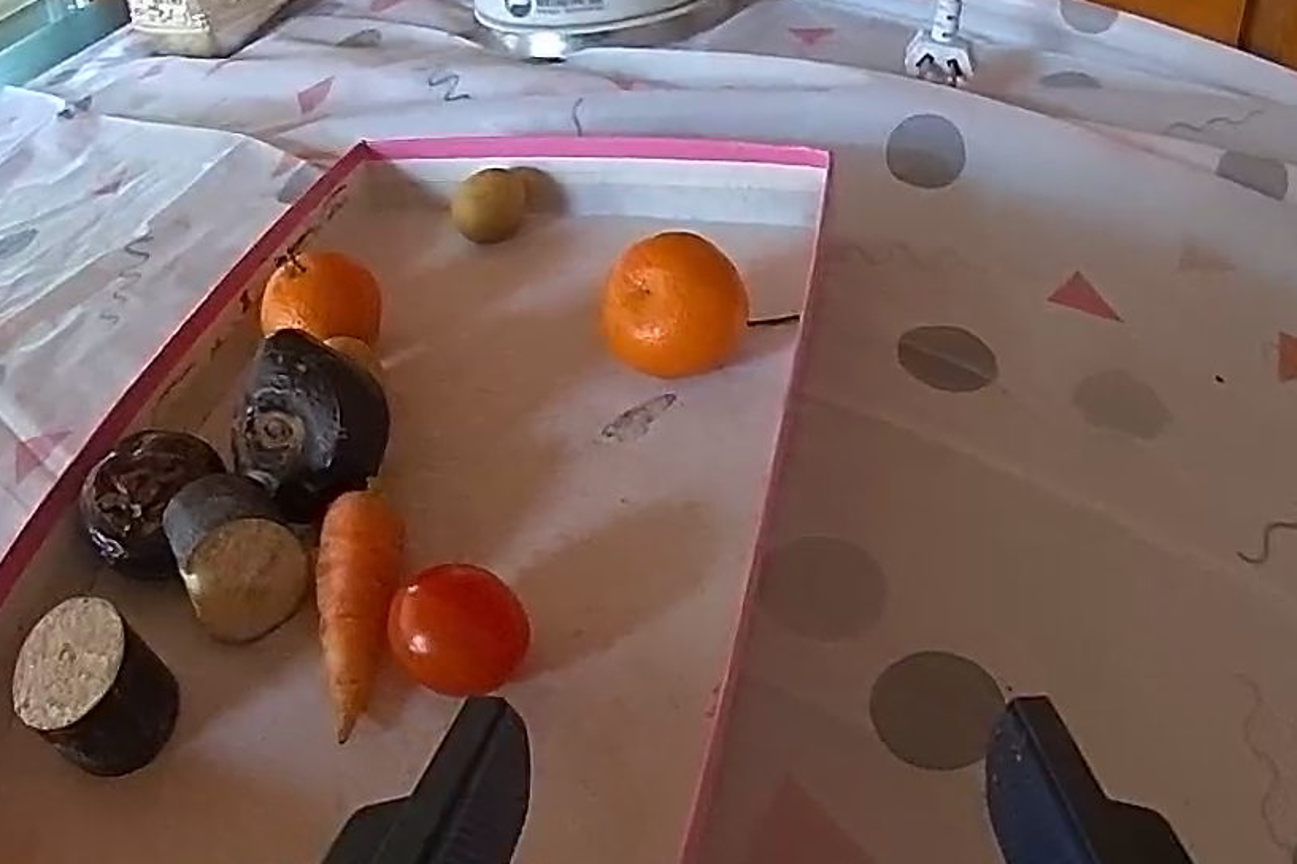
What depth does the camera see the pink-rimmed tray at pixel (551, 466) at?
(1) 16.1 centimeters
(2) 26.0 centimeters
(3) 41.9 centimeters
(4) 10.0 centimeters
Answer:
2
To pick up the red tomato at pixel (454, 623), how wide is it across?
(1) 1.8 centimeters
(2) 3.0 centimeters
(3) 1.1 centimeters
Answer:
2
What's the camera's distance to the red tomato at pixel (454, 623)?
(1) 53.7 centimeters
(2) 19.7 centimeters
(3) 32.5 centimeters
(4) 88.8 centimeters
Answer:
2
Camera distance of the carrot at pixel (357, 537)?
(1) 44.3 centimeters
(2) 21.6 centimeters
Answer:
2
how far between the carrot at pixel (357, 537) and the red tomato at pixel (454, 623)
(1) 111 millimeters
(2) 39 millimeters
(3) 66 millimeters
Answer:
2
